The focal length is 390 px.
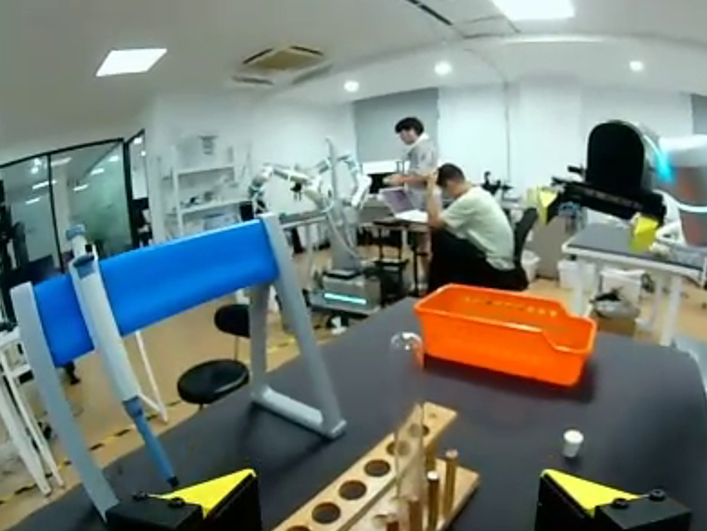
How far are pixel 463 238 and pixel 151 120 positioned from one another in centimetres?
419.6

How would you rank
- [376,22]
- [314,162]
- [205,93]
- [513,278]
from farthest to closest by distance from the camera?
[314,162]
[205,93]
[376,22]
[513,278]

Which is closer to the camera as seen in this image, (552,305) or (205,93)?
(552,305)

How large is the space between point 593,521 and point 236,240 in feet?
1.286

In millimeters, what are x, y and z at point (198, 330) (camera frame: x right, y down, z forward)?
(-1346, 514, 3107)

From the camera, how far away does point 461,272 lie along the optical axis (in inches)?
97.02

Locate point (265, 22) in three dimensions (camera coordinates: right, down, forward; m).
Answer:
(-0.830, -2.211, 2.900)

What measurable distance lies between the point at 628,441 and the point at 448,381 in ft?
0.923

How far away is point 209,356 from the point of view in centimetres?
258.2

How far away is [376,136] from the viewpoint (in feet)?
20.872

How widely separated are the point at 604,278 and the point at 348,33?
3304 millimetres

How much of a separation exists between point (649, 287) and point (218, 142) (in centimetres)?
537.9

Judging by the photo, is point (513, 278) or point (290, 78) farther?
point (290, 78)

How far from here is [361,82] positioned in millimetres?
5185

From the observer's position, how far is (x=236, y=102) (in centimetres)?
497.3

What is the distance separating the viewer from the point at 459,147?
552.7 centimetres

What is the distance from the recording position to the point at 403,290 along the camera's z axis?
3.043m

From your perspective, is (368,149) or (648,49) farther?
(368,149)

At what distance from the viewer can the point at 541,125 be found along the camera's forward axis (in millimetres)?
4502

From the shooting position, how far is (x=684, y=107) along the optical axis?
10.946 ft

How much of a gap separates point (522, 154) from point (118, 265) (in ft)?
17.504

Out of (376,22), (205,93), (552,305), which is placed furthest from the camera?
(205,93)

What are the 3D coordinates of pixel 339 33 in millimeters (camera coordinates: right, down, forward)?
(-199, -2356, 3374)
